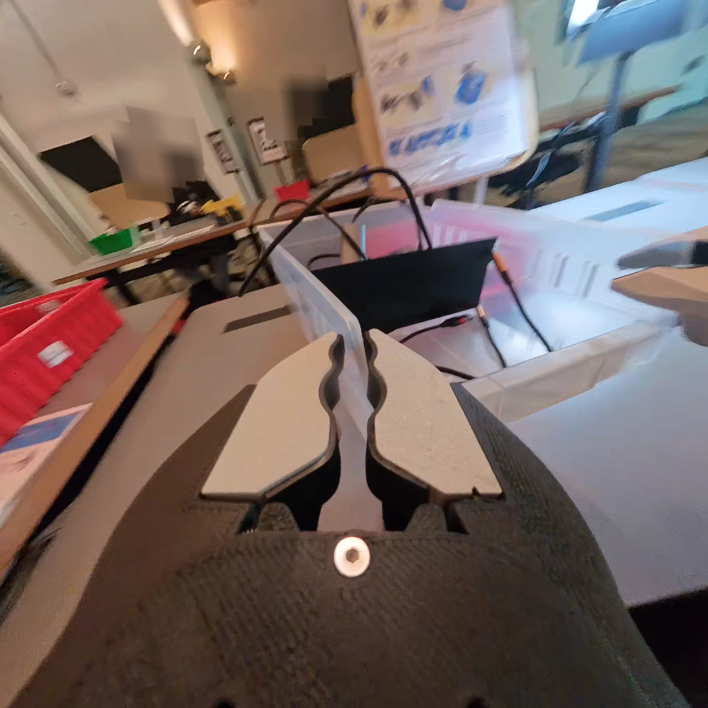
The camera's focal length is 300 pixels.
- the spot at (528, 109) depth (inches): 23.3
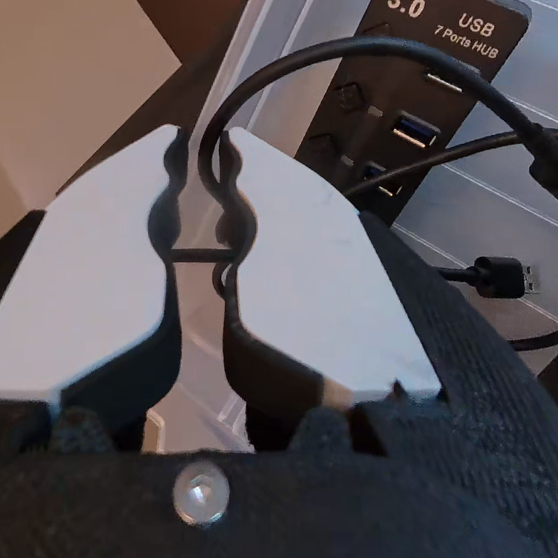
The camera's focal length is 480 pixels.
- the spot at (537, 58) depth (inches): 7.6
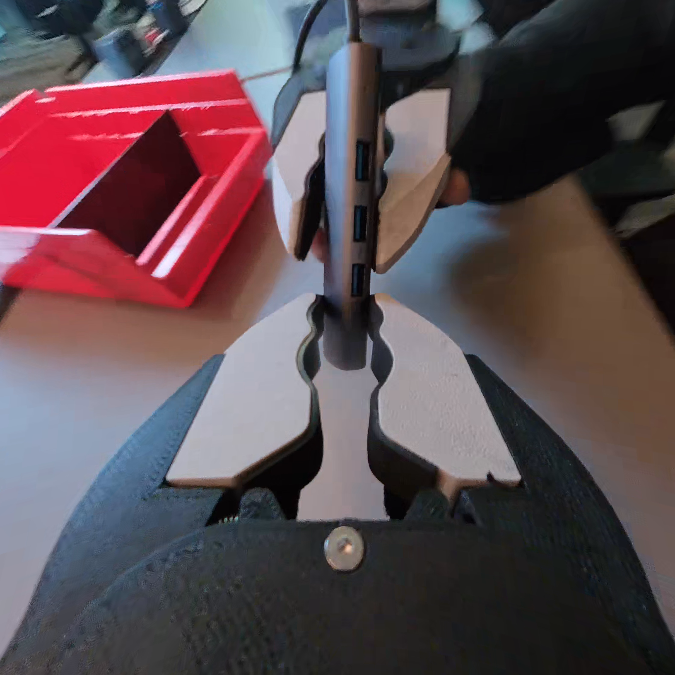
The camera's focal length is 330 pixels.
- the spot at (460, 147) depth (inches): 10.7
